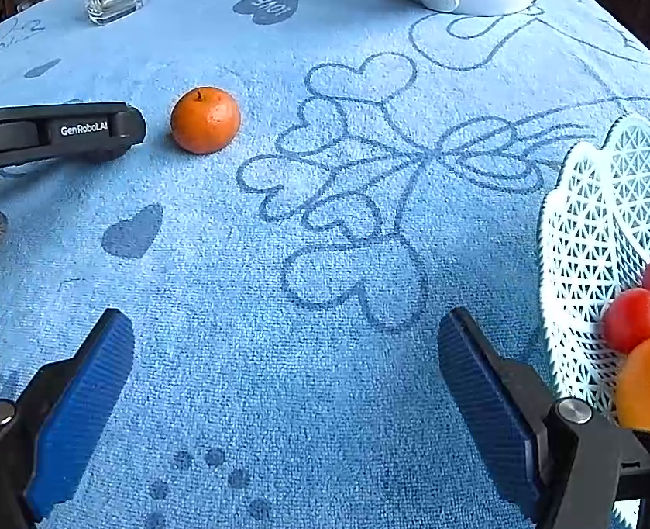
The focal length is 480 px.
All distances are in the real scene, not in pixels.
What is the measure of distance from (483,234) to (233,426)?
136mm

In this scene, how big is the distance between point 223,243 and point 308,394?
3.35 inches

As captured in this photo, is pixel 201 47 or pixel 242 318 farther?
pixel 201 47

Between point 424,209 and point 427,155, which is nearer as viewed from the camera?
point 424,209

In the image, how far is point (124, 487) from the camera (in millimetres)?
146

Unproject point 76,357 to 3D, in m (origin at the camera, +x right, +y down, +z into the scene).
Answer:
(-0.052, 0.021, 0.090)

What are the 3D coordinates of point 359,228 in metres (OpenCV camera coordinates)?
(0.016, -0.016, 0.219)

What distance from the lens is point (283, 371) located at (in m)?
0.177

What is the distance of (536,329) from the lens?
179 millimetres

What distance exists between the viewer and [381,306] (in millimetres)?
193

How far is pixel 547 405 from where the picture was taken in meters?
0.082

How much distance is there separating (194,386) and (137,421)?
0.086ft

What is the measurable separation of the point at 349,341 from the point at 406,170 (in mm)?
102

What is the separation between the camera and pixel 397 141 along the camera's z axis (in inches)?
10.02

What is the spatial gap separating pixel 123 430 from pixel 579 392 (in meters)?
0.161

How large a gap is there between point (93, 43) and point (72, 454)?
0.414m

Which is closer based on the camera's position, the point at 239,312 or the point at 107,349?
the point at 107,349

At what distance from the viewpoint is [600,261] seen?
17.9 centimetres

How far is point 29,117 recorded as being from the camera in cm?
13.7

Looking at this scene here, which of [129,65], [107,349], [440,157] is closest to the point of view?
[107,349]

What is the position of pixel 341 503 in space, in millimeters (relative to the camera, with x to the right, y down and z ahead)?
(7, 80, 145)

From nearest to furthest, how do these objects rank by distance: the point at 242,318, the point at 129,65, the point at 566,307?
1. the point at 566,307
2. the point at 242,318
3. the point at 129,65

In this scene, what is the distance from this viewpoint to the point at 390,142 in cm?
25.5
